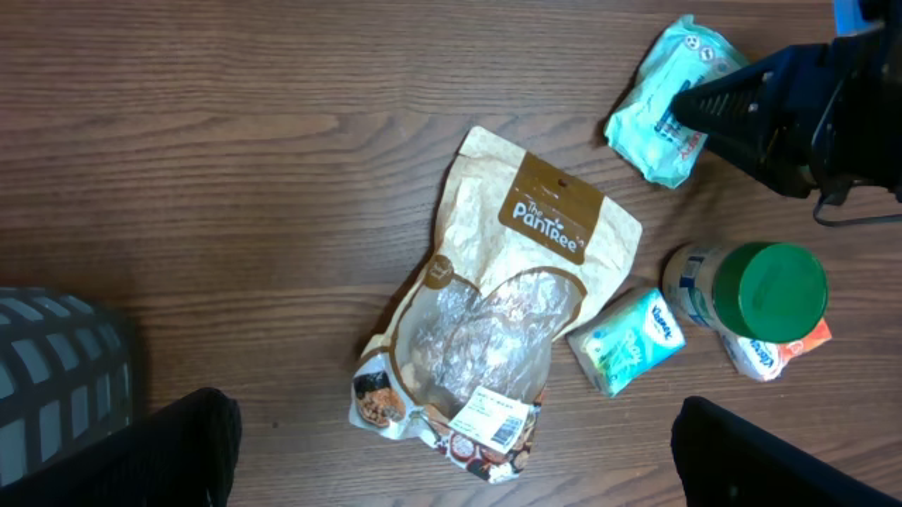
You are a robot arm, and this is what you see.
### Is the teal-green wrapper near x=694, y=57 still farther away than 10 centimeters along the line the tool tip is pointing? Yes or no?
Yes

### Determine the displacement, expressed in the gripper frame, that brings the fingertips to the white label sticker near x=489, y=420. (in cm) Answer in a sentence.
Measured from the fingertips in the gripper frame, the white label sticker near x=489, y=420 lies 2.5 centimeters right, 16.2 centimeters down and 15.5 centimeters forward.

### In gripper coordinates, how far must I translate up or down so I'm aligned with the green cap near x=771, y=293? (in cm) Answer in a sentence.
The up/down move of the end effector in its own frame that lines it up with the green cap near x=771, y=293 is 7.7 centimeters down.

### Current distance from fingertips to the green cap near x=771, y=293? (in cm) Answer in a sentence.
Measured at the fingertips, my distance to the green cap near x=771, y=293 is 28.0 centimeters.

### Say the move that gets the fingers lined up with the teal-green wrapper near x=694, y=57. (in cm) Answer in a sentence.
In the wrist camera view, aligning the jaws with the teal-green wrapper near x=694, y=57 takes a move of 17.9 centimeters right and 5.6 centimeters up.

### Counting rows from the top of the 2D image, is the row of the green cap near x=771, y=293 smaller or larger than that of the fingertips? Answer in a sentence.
The row number is smaller for the green cap near x=771, y=293.

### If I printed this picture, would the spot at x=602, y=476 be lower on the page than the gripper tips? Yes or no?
Yes.

